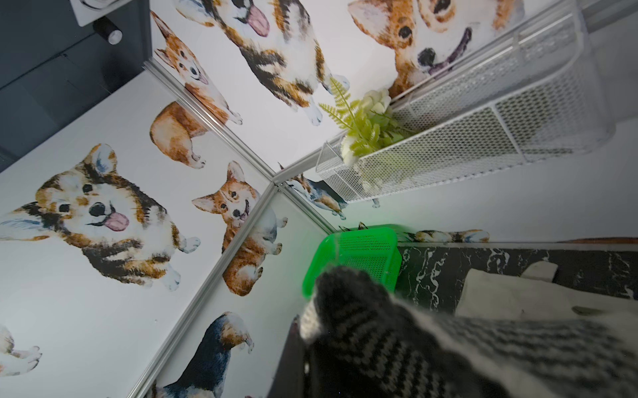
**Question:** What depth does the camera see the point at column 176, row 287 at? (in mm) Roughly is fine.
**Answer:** 671

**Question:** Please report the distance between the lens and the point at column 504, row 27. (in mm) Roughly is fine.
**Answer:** 291

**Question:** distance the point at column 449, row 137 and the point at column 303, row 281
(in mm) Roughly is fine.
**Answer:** 763

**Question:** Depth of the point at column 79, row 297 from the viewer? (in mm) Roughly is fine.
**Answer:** 556

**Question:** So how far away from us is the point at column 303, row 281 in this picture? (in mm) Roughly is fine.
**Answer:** 919

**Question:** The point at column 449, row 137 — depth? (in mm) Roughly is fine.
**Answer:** 292

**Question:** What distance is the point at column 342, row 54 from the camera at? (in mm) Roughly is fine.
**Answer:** 420

